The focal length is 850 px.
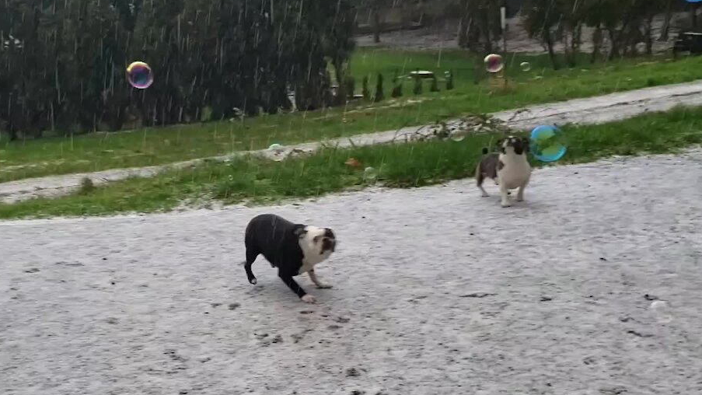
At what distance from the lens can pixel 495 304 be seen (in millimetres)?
5307

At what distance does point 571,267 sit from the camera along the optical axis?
234 inches

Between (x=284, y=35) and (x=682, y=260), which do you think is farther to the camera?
(x=284, y=35)

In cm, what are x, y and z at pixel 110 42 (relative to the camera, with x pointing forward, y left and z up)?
(3774, 1069, 688)

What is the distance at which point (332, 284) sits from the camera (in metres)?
5.77

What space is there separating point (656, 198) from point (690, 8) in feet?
125

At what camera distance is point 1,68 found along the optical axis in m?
37.8

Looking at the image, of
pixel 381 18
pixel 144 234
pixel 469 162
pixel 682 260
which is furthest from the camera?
pixel 381 18

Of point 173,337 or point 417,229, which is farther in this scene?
point 417,229

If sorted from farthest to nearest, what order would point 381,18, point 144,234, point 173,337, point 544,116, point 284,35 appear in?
point 381,18
point 284,35
point 544,116
point 144,234
point 173,337

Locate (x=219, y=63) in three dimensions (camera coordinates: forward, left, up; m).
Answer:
(37.13, 5.72, 5.84)

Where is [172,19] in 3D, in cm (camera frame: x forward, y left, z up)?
(3698, 776, 773)

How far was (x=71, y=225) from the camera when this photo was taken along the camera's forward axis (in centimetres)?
796

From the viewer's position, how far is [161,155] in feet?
74.6

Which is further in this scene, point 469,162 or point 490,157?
point 469,162

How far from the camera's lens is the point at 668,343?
15.6ft

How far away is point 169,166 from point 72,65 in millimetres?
22262

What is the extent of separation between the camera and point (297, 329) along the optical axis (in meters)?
5.02

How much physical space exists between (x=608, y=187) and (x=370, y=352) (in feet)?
14.4

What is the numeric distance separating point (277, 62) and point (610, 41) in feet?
52.8

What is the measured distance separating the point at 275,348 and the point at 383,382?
2.35ft

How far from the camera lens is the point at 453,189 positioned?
893 cm

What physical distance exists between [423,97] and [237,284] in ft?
78.2
